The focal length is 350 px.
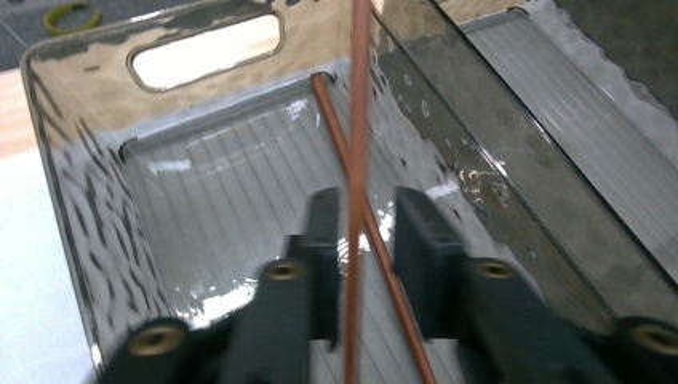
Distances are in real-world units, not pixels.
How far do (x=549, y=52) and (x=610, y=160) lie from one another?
0.102m

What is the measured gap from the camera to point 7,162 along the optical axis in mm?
205

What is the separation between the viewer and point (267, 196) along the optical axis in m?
0.207

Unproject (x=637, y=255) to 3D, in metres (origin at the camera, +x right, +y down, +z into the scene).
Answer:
(0.112, 0.024, 0.130)

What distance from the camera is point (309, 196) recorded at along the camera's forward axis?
0.209 metres

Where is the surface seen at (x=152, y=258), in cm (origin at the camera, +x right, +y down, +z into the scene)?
(-10.0, 3.5, 18.6)

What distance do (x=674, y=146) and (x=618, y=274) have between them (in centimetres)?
16.4

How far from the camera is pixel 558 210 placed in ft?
0.511

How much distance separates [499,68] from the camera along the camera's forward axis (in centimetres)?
26.6

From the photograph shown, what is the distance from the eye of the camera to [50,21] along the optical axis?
45.72 inches

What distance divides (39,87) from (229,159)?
3.73 inches

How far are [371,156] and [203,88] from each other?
4.41 inches

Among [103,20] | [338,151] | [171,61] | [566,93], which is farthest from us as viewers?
[103,20]

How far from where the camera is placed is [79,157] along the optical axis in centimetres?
15.2

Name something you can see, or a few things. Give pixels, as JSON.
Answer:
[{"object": "brown chopstick", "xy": [357, 120]}]

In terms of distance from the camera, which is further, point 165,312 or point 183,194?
point 183,194

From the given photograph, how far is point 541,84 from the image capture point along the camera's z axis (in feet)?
0.864

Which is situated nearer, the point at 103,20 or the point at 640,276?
the point at 640,276
